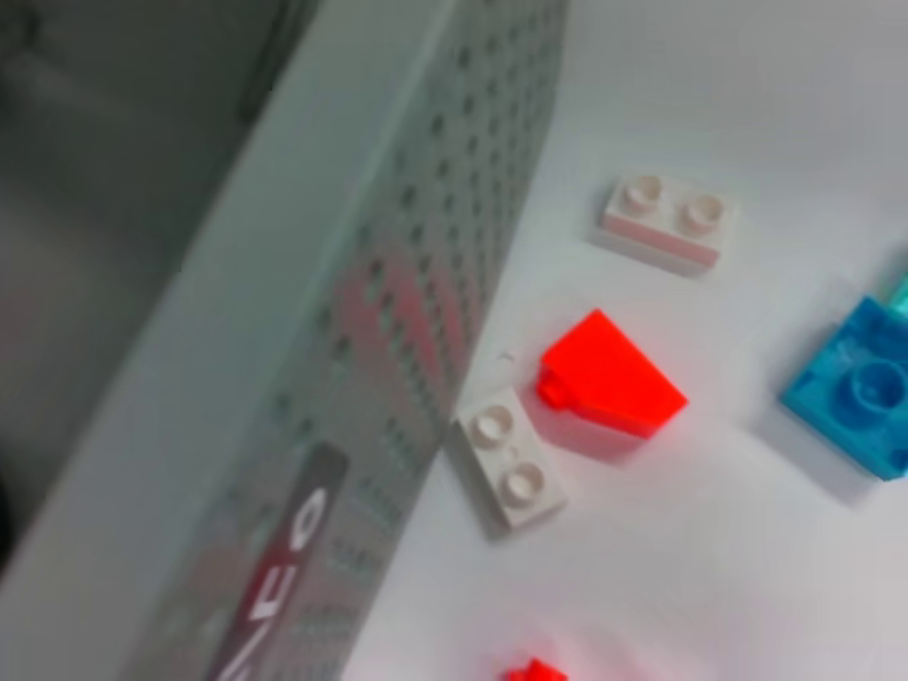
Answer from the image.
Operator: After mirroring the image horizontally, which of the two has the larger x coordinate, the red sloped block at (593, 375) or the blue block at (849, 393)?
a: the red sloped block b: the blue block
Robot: a: the red sloped block
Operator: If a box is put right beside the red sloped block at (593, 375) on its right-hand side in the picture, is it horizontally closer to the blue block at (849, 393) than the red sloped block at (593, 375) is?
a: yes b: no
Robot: a: yes
